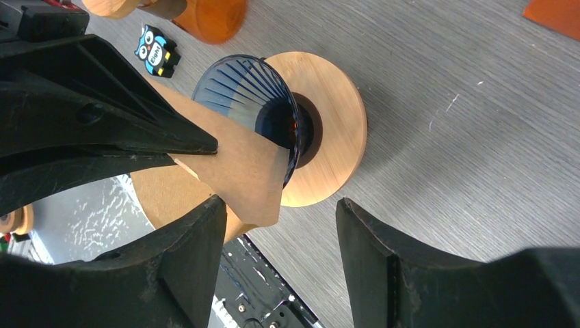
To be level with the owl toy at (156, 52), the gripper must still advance 30.1 cm.
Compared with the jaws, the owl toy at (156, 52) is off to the left.
